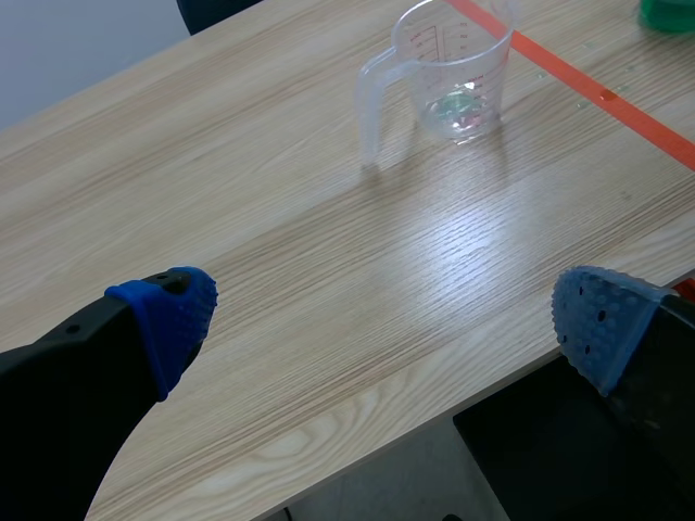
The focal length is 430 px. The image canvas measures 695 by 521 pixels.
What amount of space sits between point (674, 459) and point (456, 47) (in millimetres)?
377

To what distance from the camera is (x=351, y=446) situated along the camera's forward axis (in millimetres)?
265

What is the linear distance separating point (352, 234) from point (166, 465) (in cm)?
21.2

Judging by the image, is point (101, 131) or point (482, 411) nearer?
point (482, 411)

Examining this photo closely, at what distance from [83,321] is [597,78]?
438 millimetres

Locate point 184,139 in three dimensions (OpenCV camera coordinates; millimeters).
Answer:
(-183, -142, 466)

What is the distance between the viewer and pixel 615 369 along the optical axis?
0.283 feet

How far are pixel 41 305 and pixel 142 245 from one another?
104 millimetres

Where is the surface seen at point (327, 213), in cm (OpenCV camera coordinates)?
(-2.0, -4.8, 36.6)

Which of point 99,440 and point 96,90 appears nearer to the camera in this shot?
point 99,440

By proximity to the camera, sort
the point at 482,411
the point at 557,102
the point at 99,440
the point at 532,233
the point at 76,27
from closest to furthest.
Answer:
the point at 99,440 → the point at 532,233 → the point at 557,102 → the point at 482,411 → the point at 76,27

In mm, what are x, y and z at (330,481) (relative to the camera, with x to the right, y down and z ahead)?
(-13, 132, 263)

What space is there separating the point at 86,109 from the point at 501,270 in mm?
553

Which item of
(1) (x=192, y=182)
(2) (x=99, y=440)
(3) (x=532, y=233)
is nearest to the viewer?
(2) (x=99, y=440)

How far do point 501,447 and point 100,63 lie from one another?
0.88m

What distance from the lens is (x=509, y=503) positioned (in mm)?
429

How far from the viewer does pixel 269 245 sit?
0.36 m

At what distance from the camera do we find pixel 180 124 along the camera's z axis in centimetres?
48.2

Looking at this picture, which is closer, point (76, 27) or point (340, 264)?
point (340, 264)

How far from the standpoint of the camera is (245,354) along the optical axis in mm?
314

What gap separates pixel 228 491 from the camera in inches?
10.51

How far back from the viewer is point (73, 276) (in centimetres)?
39.5

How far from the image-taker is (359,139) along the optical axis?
0.40m
